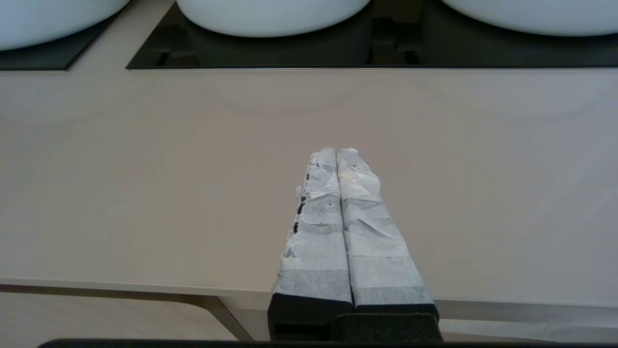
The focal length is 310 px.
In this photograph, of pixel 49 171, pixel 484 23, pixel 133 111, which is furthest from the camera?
pixel 484 23

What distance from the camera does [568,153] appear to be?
288 millimetres

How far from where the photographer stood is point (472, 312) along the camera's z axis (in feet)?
0.707

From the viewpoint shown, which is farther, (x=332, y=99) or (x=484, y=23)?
(x=484, y=23)

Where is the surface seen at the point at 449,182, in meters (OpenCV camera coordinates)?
(0.122, 0.003, 0.274)

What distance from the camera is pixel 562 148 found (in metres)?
0.292

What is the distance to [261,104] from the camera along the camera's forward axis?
355mm

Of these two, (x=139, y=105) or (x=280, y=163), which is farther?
(x=139, y=105)

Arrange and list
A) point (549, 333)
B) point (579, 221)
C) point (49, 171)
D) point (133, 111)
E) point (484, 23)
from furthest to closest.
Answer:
point (484, 23) → point (133, 111) → point (49, 171) → point (579, 221) → point (549, 333)

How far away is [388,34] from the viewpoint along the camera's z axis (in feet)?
1.431

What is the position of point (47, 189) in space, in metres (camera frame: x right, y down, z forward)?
(-0.249, 0.010, 0.292)

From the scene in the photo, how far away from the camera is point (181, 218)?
26.5 cm

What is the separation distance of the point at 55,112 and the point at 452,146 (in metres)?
0.445

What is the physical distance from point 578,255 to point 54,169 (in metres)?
0.463

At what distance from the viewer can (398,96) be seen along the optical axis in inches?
13.86

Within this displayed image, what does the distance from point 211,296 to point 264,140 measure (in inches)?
6.14

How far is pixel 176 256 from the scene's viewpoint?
24.2cm

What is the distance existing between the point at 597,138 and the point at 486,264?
19.1cm

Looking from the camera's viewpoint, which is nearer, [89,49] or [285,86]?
[285,86]

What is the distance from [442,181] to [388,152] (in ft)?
0.184

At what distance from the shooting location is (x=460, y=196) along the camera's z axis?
0.264 metres

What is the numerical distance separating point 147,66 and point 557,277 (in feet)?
1.607

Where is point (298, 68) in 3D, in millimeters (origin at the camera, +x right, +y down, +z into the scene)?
(-14, -140, 396)
